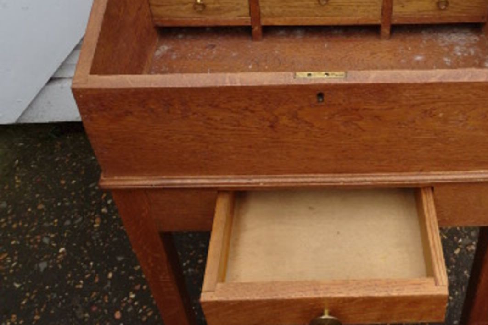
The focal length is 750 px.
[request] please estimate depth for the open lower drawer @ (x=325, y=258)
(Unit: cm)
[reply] Approx. 96.6 centimeters.
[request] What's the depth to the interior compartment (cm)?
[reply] Approx. 116.5 centimeters.
